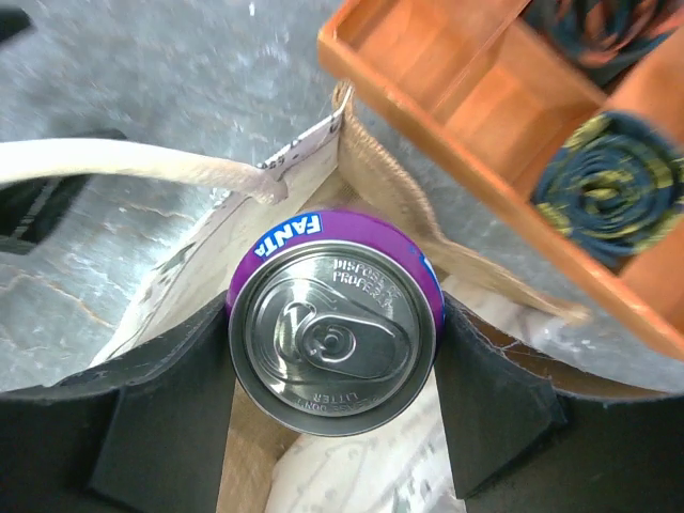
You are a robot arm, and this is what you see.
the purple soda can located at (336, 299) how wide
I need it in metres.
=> 0.058 metres
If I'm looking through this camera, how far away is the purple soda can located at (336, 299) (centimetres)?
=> 10.9 centimetres
